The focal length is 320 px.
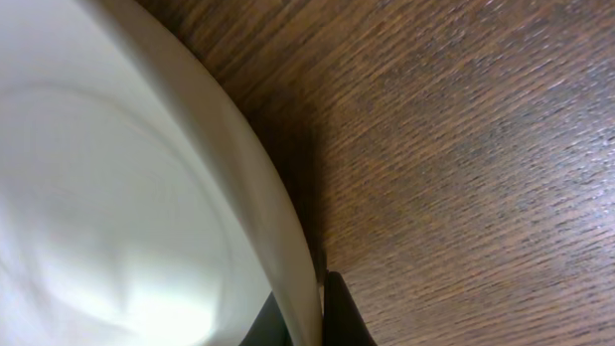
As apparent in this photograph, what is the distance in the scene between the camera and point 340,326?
6.4 cm

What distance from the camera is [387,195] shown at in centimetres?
8.6

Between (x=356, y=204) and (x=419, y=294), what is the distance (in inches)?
1.33

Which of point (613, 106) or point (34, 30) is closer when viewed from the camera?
point (613, 106)

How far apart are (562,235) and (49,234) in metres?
0.172

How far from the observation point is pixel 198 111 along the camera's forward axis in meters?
0.087

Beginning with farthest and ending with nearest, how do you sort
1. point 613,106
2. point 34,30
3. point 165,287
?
point 165,287 → point 34,30 → point 613,106

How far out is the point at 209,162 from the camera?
9.3 cm

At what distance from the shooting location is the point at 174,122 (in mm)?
91

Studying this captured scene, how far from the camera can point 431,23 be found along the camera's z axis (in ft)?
0.230

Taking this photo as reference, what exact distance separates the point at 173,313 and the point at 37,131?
81mm

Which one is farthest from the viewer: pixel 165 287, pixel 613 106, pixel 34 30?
pixel 165 287

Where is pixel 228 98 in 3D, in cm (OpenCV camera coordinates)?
(-2.1, -2.0, 8.6)

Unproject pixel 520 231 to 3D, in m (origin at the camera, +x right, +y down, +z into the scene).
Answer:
(0.054, 0.015, 0.082)

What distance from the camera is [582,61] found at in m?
0.067

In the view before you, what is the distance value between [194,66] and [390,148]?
0.186 feet

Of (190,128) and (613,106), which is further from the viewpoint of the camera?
(190,128)

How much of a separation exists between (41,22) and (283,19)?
2.74 inches

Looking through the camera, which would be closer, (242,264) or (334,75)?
(334,75)

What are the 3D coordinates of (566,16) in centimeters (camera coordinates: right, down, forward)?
(5.2, -3.1, 6.5)

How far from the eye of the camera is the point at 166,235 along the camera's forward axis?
0.111m

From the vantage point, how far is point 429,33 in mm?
71
